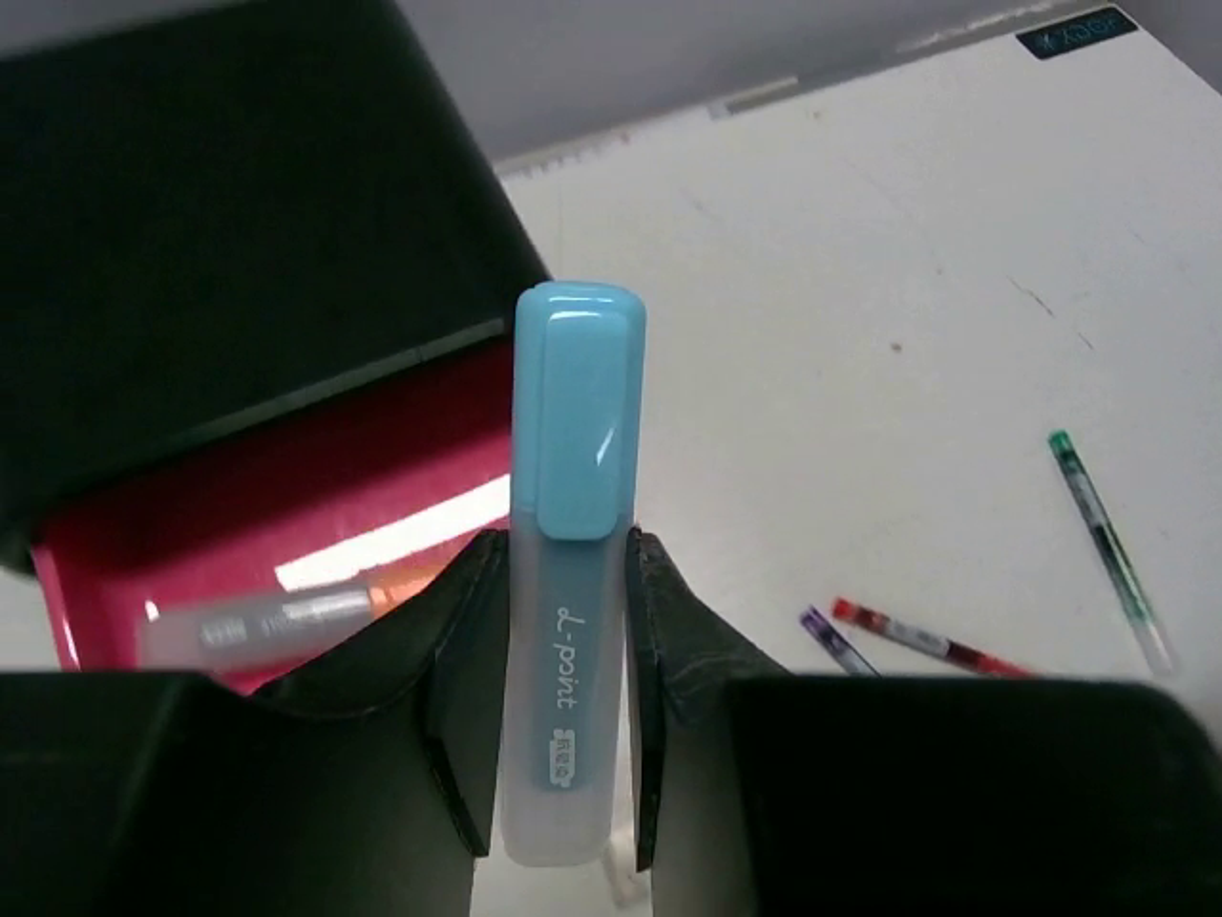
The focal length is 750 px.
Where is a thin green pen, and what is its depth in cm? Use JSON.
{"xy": [1138, 612], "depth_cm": 39.9}
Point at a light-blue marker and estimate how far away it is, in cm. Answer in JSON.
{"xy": [579, 335], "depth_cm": 12.4}
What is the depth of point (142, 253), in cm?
24.2
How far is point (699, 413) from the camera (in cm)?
43.8
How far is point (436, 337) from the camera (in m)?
0.23
